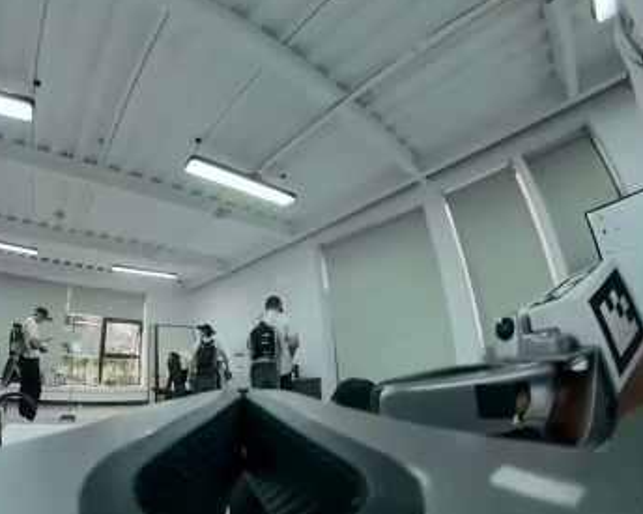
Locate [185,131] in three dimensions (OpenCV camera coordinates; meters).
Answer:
(-1.074, -1.059, 2.030)

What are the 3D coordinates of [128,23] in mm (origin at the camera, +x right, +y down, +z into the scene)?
(-1022, -1395, 1095)

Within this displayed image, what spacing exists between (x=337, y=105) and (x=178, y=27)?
1156 mm

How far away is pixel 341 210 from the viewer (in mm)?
3487

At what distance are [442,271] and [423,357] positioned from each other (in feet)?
3.032

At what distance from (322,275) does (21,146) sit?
3733 mm

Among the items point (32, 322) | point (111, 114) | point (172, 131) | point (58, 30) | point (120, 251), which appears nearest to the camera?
point (58, 30)

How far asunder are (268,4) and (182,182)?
1.939m

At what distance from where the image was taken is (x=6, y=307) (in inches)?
115.82

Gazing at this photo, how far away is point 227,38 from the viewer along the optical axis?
1254 millimetres

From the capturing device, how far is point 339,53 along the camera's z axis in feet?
5.578

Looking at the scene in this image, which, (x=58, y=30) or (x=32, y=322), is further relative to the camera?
(x=32, y=322)

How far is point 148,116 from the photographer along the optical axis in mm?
1777

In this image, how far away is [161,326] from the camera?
4473 millimetres

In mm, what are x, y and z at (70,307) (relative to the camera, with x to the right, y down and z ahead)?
(-4484, 965, 3779)

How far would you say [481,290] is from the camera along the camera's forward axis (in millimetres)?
2756

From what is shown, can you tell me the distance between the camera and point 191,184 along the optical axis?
2724 millimetres

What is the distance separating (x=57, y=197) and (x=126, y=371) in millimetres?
3419

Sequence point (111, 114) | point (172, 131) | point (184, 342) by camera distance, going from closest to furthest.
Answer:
point (111, 114), point (172, 131), point (184, 342)

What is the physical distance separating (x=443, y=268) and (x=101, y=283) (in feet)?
18.034

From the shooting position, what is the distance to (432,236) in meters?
3.026

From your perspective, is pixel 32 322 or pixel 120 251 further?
pixel 120 251

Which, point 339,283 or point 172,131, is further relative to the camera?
point 339,283
